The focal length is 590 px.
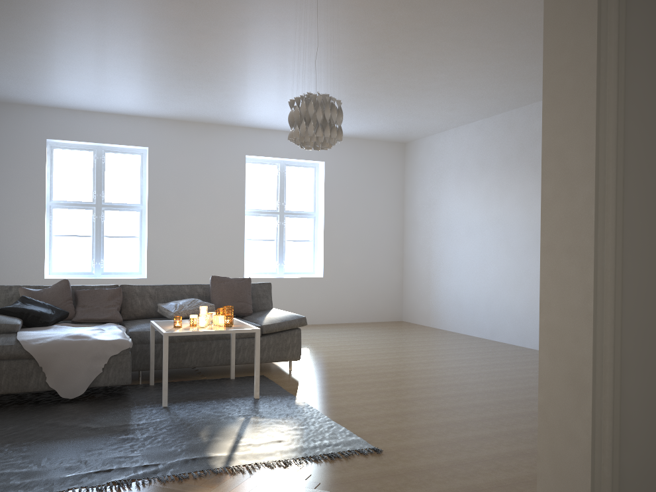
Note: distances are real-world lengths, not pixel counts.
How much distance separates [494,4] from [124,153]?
535 cm

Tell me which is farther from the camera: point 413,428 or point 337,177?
point 337,177

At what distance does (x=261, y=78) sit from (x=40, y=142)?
3150 mm

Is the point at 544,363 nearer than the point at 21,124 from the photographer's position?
Yes

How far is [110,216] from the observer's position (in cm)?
772

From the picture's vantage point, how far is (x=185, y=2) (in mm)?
4120

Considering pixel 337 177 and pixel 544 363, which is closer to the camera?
pixel 544 363

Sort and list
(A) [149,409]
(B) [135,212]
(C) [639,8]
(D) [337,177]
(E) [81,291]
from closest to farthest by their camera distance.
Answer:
1. (C) [639,8]
2. (A) [149,409]
3. (E) [81,291]
4. (B) [135,212]
5. (D) [337,177]

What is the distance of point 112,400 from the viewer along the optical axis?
406cm

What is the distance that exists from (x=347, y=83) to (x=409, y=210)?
3.43m

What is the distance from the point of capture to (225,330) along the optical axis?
411cm

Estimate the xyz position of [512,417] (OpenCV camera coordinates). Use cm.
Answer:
(120, 112, 381)

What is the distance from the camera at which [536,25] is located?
14.6 feet

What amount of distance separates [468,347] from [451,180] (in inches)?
99.9

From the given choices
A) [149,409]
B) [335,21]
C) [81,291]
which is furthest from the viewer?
[81,291]

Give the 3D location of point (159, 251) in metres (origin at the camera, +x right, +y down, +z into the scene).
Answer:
(-2.21, 0.08, 7.73)

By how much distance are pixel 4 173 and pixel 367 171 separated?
4.88 metres

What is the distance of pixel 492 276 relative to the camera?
7.29 metres

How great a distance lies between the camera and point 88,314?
5025 mm

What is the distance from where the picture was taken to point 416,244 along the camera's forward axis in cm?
889

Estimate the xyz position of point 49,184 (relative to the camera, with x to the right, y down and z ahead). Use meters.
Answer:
(-3.50, -0.77, 7.39)

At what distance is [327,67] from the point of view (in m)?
5.52

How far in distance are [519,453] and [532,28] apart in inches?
123
